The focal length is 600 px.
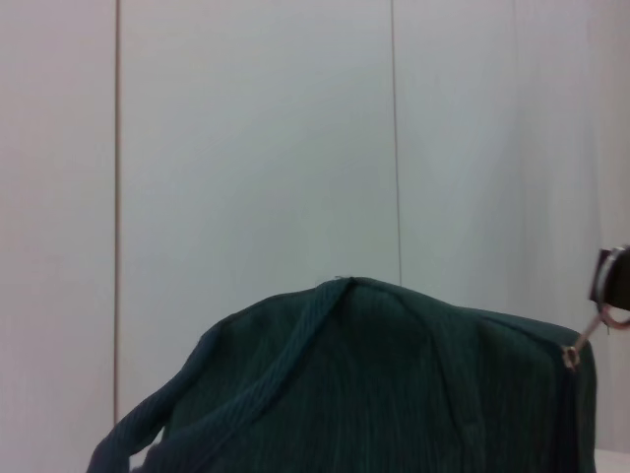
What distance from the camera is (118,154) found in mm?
471

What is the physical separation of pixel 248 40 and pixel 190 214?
18.2cm

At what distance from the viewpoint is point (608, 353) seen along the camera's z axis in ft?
3.91

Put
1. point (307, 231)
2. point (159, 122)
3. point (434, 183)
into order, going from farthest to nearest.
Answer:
point (434, 183)
point (307, 231)
point (159, 122)

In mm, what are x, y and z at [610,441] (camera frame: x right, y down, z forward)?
(584, 392, 1171)

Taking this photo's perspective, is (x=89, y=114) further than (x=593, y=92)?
No

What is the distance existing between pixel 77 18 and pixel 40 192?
0.448ft

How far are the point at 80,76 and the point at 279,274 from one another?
0.808 ft

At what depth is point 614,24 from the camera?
1.35m

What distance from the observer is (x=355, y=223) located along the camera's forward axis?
66.6 cm

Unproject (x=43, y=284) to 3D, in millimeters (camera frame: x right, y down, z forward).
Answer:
(-187, 32, 426)

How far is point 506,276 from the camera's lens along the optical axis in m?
0.91

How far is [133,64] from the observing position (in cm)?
48.4

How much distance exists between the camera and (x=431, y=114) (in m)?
0.79

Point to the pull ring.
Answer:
[580,346]

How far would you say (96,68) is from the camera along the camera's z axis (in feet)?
1.52

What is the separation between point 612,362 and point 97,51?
113.6cm

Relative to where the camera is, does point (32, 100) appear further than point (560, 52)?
No
